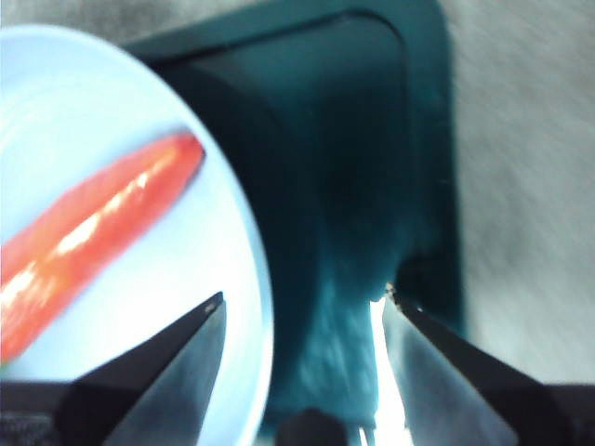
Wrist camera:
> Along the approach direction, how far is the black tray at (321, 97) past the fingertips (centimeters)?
4.7 cm
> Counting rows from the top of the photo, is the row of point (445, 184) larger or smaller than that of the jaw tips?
smaller
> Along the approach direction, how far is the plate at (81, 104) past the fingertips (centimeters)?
6.9 cm
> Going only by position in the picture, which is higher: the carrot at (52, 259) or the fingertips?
the carrot at (52, 259)
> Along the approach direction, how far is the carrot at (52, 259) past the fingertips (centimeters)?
4.3 cm
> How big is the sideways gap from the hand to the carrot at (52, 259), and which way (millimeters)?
left by 99 mm
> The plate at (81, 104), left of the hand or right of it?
left
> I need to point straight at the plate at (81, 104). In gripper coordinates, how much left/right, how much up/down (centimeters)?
left by 8.9 cm, up by 5.5 cm
